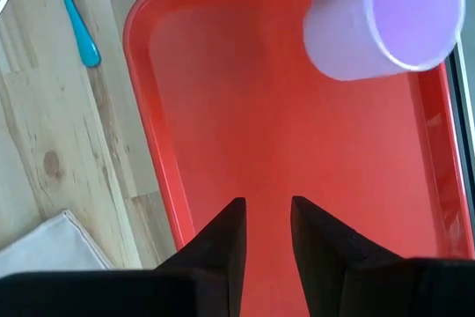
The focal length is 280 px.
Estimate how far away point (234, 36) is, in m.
0.325
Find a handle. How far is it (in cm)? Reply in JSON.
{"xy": [91, 58], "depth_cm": 31.2}
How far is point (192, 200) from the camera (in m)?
0.335
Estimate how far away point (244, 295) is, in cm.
35.1
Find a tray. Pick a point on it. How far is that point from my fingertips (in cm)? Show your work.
Where the fingertips would meet: pixel (269, 209), depth ~ 10.9 cm
Tray: pixel (266, 132), depth ~ 33.9 cm
Ahead = object depth - fingertip depth = 33.9 - 10.9 = 23.0 cm
Right of the fingertips ~ 1.9 cm
Down from the fingertips ~ -5.3 cm
Distance = sqrt(ahead**2 + right**2 + down**2) = sqrt(23.0**2 + 1.9**2 + (-5.3)**2) = 23.7 cm
